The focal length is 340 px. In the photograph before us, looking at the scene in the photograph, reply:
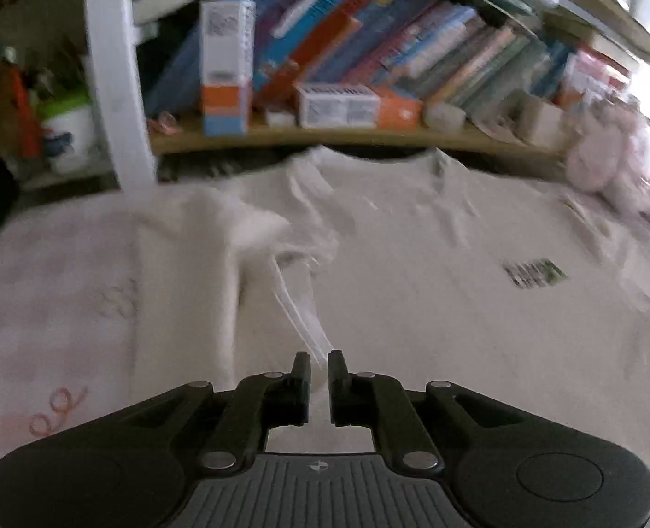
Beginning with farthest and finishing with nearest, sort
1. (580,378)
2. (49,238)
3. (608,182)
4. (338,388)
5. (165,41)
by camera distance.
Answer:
1. (608,182)
2. (165,41)
3. (49,238)
4. (580,378)
5. (338,388)

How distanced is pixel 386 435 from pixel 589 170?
0.569 m

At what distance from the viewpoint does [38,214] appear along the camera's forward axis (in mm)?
290

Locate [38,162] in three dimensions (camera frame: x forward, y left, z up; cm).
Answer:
(33.8, 39.2, 14.4)

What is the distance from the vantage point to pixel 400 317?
23.1cm

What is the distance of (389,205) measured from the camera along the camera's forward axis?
1.068ft

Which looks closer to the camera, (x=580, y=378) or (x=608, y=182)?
(x=580, y=378)

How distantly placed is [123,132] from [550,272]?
0.444 m

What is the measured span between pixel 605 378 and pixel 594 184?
1.235ft

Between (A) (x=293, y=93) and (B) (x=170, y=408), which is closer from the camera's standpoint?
(B) (x=170, y=408)

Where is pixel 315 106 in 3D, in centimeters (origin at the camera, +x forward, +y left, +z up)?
(34.9, 1.0, 17.2)

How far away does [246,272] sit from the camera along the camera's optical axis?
23.6 centimetres

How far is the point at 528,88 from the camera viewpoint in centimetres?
42.8

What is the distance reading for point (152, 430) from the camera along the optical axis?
2.54 inches

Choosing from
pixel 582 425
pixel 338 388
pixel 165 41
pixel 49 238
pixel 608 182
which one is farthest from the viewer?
pixel 608 182

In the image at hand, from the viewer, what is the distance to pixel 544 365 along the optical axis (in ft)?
0.678

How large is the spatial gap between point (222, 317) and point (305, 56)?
31.9cm

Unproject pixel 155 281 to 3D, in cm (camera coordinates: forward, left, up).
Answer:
(23.4, 12.5, -1.2)

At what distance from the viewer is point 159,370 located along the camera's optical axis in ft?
0.610

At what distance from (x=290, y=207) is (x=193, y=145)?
5.44 inches

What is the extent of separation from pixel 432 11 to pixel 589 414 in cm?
45.8

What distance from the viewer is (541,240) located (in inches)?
12.52

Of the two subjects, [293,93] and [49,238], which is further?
[293,93]
